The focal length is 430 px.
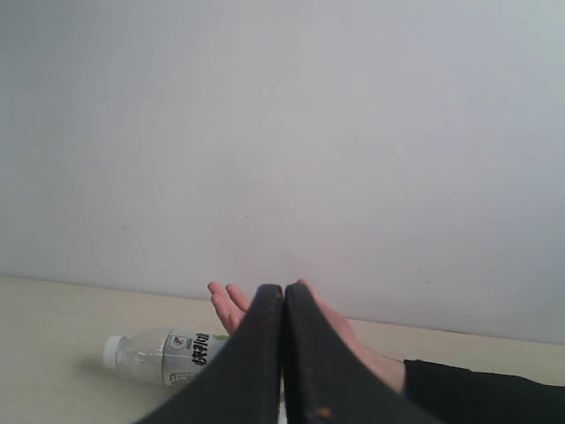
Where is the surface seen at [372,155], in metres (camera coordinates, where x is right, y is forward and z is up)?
(0.139, 0.660, 0.060)

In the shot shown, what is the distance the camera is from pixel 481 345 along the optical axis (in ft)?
2.184

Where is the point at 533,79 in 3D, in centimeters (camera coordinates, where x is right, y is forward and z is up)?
(33.9, 59.0, 15.4)

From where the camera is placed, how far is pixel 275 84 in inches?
26.14

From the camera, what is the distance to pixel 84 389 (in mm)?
547

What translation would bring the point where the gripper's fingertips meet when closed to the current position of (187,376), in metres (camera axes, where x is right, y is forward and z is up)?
(-0.114, 0.414, -0.190)

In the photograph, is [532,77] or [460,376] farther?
[532,77]

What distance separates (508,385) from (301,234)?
1.293 feet

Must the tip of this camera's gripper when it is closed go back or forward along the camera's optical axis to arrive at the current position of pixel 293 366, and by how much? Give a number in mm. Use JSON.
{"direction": "back", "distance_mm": 34}

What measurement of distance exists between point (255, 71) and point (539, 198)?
0.452m

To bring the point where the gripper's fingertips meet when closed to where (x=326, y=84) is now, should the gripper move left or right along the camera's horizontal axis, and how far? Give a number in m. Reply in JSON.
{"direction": "right", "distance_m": 0.068}

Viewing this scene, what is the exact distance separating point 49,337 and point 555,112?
2.591 ft

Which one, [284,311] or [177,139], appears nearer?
[284,311]

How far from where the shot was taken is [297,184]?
69.7 cm

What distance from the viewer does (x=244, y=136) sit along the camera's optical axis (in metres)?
0.696

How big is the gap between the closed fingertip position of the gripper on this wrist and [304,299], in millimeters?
18

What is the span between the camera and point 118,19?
690 millimetres

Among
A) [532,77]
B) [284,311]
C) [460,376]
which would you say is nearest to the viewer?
[284,311]

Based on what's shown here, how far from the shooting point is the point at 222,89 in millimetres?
684

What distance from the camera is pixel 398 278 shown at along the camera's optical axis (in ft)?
2.300

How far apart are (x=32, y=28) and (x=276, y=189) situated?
48.4 centimetres

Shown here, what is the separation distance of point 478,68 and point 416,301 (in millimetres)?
364

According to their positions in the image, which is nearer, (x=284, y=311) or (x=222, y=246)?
(x=284, y=311)

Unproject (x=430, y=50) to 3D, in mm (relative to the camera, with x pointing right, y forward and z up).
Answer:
(207, 608, 200)

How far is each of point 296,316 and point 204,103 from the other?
0.637 meters

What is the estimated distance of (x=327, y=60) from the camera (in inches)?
25.19

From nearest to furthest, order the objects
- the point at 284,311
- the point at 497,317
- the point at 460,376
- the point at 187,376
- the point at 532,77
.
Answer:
the point at 284,311 → the point at 460,376 → the point at 187,376 → the point at 532,77 → the point at 497,317
